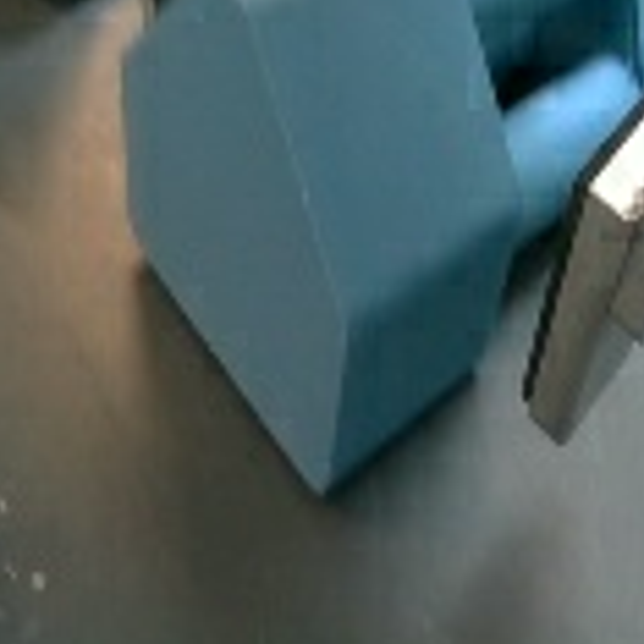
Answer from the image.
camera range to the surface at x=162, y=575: 14 cm
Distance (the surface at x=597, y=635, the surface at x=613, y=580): 1 cm
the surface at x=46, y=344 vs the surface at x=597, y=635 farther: The surface at x=46, y=344
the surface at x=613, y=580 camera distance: 15 cm
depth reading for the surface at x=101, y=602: 14 cm
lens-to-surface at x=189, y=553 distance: 14 cm
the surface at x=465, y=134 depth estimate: 14 cm
